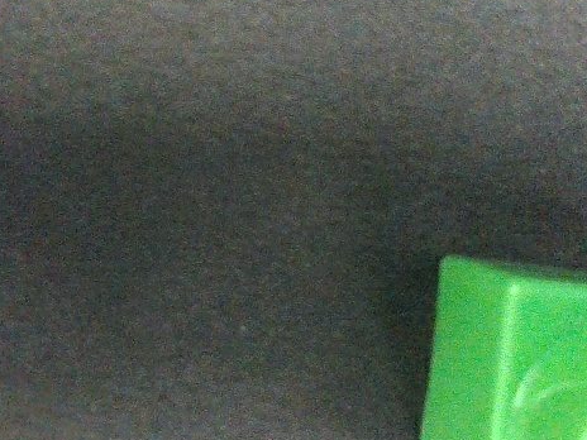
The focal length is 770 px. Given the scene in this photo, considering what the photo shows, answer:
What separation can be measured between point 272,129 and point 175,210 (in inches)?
0.76

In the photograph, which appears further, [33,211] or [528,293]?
[33,211]

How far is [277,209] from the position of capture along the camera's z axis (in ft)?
0.38

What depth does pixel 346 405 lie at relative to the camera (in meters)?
0.12

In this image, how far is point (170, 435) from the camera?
11.8cm

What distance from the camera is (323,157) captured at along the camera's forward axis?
117mm

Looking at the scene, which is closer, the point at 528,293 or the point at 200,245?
the point at 528,293

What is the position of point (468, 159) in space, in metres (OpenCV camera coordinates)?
(0.027, -0.009, 0.116)

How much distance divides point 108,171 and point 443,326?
0.06 metres

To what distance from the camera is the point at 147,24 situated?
4.60 inches

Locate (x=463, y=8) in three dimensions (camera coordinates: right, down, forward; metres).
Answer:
(0.026, -0.032, 0.116)

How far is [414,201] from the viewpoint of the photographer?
0.12m

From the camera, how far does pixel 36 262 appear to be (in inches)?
4.64

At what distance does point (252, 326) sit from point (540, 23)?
2.49 inches

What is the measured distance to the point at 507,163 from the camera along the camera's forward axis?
0.12 meters

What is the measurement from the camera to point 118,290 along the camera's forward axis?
4.64 inches

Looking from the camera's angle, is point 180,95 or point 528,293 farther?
point 180,95

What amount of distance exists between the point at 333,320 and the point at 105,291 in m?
0.04

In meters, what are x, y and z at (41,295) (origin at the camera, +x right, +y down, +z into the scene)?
(-0.038, 0.011, 0.118)

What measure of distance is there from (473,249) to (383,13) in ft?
0.13

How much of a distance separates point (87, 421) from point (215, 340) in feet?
0.07
